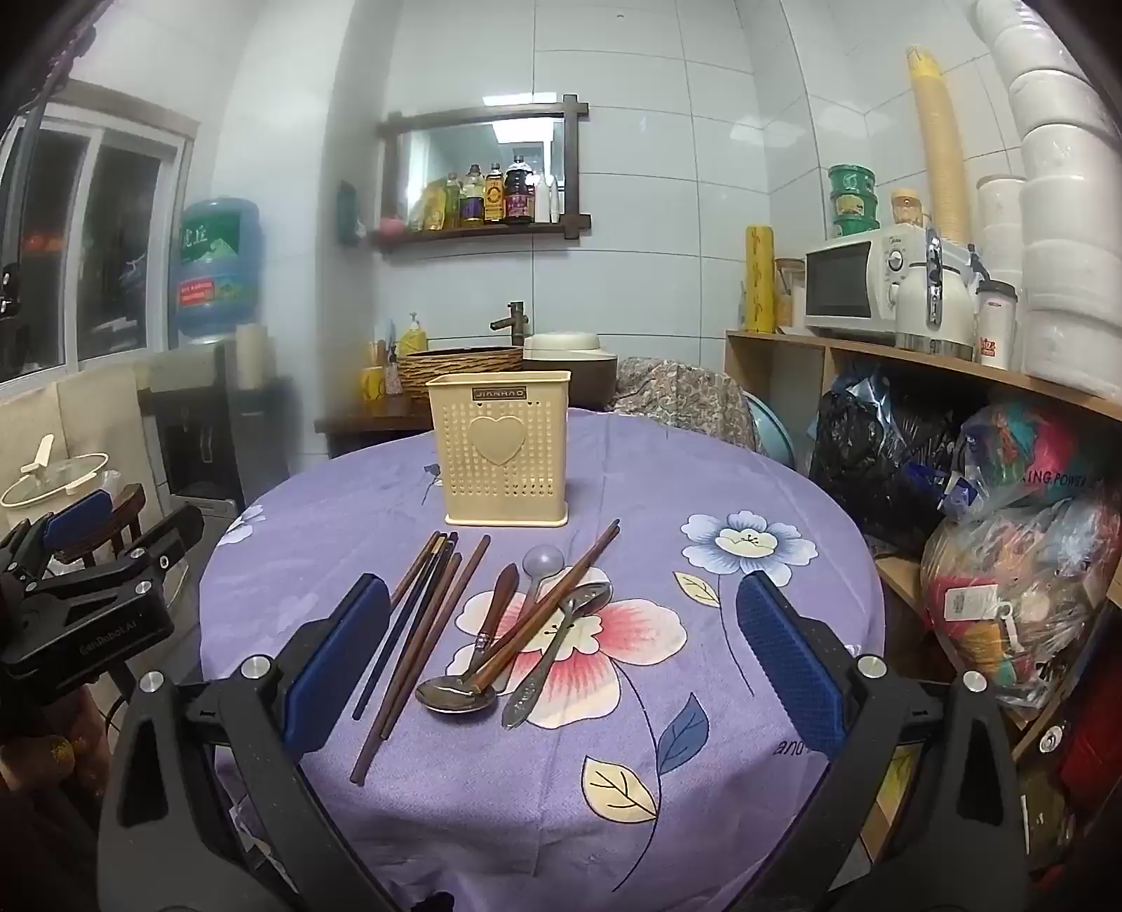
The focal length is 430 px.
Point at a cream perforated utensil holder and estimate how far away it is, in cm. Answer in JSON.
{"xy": [500, 426], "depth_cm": 41.6}
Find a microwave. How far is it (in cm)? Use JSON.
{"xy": [855, 273], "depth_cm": 79.0}
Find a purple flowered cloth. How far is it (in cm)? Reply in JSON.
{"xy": [656, 774], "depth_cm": 17.1}
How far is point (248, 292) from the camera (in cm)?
92.0
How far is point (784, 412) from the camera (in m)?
1.384
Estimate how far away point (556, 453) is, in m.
0.426
